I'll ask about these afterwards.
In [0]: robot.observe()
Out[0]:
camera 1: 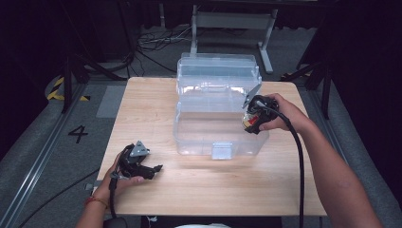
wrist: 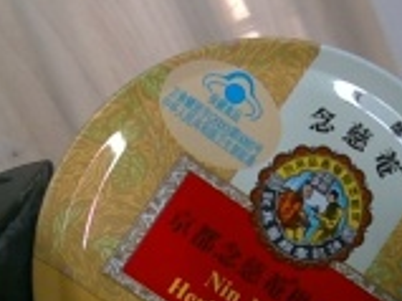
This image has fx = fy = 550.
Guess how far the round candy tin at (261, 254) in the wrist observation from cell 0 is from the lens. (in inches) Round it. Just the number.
3
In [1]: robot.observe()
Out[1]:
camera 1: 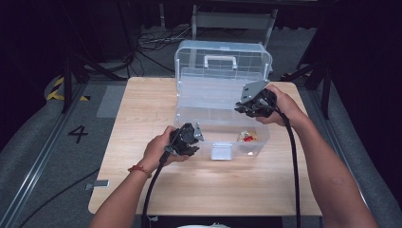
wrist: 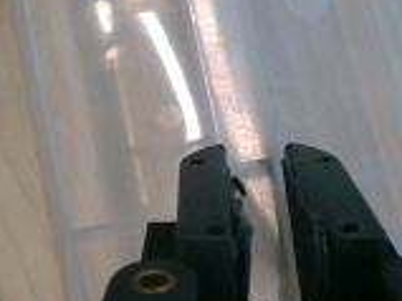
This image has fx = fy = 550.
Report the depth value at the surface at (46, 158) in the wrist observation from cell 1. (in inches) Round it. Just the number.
11
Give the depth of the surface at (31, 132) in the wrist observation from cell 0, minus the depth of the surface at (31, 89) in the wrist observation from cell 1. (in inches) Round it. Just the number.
-3
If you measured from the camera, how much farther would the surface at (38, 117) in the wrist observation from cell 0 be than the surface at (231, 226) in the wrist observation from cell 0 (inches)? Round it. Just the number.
5
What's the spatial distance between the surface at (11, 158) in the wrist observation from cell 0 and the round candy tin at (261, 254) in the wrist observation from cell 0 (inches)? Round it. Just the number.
6
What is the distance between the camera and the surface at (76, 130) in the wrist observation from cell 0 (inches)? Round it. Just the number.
8
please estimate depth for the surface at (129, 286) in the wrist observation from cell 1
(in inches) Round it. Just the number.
3
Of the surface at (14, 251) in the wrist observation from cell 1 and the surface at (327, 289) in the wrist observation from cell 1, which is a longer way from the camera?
surface at (14, 251) in the wrist observation from cell 1
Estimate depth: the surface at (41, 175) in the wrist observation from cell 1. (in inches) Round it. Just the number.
11
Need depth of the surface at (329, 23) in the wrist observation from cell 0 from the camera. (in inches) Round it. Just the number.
9
